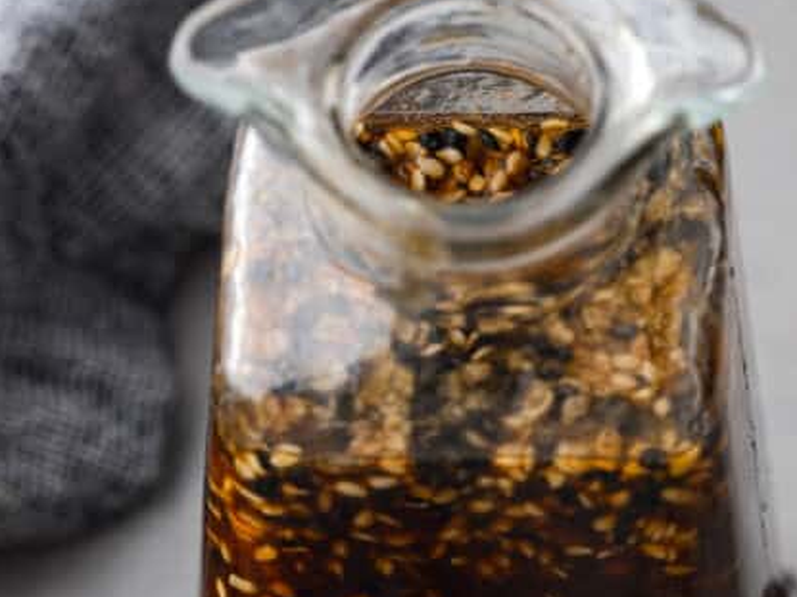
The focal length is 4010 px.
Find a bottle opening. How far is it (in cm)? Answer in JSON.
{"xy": [469, 93], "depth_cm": 46.6}
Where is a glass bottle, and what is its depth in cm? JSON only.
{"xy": [481, 469], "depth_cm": 44.6}
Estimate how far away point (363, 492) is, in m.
0.449
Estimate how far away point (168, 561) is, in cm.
56.5
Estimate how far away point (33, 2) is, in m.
0.559
